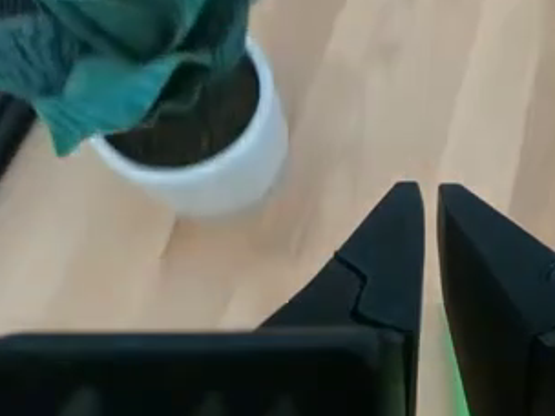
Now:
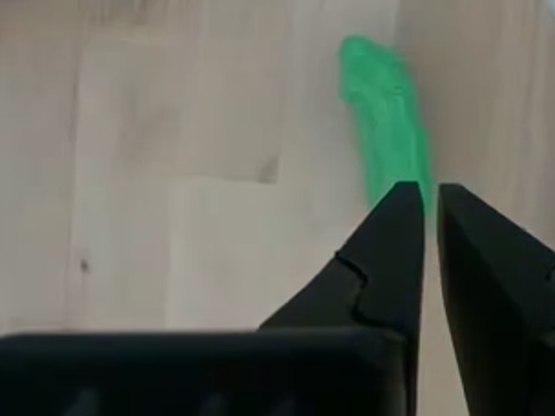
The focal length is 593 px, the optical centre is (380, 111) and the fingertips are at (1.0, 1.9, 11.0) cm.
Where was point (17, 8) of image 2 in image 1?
[201, 228]
